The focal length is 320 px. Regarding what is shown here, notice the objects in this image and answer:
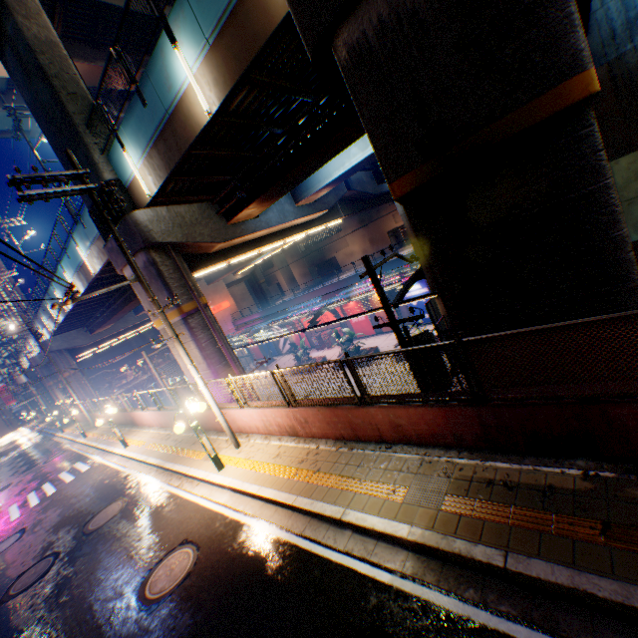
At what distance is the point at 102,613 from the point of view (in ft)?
21.8

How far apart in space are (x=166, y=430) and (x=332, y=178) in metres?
15.8

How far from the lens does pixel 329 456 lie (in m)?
7.80

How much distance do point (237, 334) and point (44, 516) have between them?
22.3m

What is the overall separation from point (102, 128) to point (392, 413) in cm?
1596

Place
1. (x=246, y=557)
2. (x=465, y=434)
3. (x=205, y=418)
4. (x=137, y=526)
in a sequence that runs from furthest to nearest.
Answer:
1. (x=205, y=418)
2. (x=137, y=526)
3. (x=246, y=557)
4. (x=465, y=434)

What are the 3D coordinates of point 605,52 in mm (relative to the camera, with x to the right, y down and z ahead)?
(9160, -8523, 10195)

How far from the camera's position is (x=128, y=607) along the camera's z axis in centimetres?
647

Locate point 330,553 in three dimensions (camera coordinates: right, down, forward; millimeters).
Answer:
(198, 4059, 5516)

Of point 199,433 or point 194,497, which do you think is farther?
point 199,433

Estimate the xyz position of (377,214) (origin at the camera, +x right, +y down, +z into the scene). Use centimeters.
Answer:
(938, -1676, 5131)

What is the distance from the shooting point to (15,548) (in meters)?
11.6

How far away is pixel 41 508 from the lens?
14.3 meters

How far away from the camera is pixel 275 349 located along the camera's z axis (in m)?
47.1

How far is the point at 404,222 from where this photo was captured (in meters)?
16.2

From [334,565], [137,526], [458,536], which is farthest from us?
[137,526]

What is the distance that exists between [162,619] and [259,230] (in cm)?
1532

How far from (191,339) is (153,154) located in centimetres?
741

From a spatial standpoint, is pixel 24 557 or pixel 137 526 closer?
pixel 137 526

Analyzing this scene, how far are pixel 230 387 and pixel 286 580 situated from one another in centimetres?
595

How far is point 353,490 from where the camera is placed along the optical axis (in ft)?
20.8

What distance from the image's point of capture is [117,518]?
33.4ft

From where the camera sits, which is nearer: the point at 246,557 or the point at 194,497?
the point at 246,557
